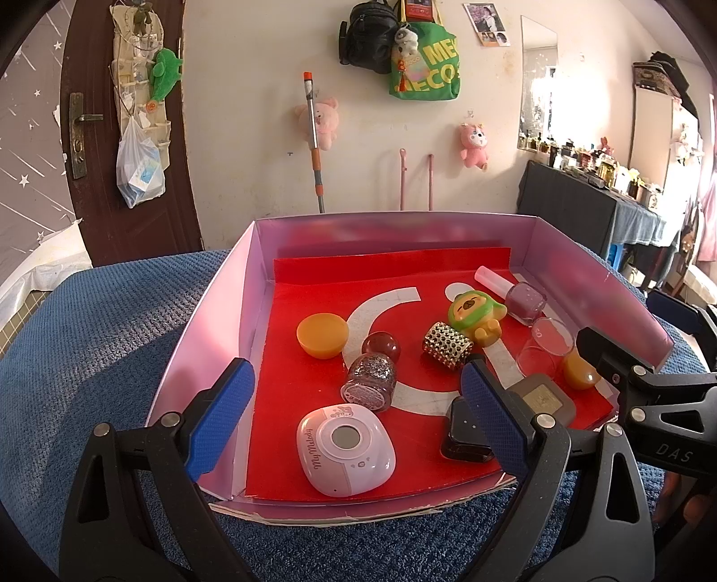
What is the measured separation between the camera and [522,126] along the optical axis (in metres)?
1.160

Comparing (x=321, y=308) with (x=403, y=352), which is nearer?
(x=403, y=352)

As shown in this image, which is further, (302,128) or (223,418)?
(302,128)

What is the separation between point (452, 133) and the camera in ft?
3.820

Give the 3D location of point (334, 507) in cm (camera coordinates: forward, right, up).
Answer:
(10.4, -1.0, -11.0)

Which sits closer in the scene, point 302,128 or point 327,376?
point 327,376

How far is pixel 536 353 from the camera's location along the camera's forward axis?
0.621ft

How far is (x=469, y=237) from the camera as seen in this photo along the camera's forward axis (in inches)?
10.73

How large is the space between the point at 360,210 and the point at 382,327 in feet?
3.950

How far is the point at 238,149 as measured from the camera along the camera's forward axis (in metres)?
1.114

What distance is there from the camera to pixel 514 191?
1366 mm

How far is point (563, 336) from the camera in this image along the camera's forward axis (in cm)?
15.9

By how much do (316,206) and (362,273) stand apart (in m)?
1.143

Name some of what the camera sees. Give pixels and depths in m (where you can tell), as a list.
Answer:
- pink case (346, 448): 0.114 m
- blue cloth (90, 340)
- crowded pink box (215, 323): 0.153 m

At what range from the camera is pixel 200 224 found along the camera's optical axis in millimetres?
1300

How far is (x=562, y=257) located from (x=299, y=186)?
1.225 m

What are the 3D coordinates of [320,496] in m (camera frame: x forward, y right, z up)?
(0.109, -0.018, -0.106)

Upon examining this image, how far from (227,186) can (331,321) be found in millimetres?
1293
